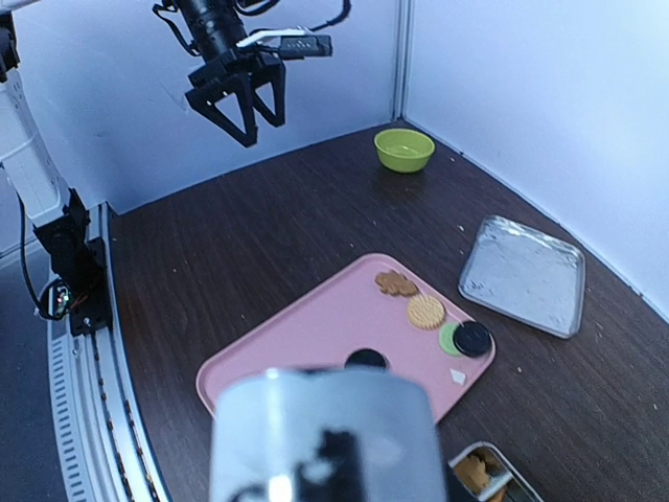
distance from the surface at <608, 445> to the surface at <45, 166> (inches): 30
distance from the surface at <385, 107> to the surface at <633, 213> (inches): 24
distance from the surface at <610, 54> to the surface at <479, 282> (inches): 16
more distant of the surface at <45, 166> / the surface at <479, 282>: surface at <479, 282>
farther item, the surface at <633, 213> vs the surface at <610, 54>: surface at <633, 213>
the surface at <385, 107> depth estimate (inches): 33
